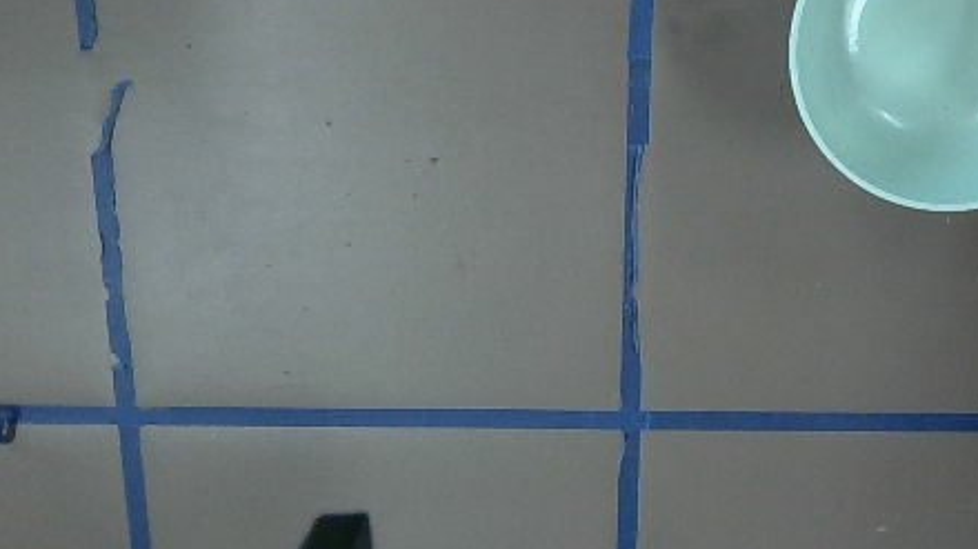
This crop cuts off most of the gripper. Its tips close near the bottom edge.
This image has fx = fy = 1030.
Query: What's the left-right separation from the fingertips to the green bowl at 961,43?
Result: right 14.6 cm
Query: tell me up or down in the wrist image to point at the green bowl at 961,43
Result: up
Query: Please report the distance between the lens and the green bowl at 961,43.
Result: around 45.9 cm
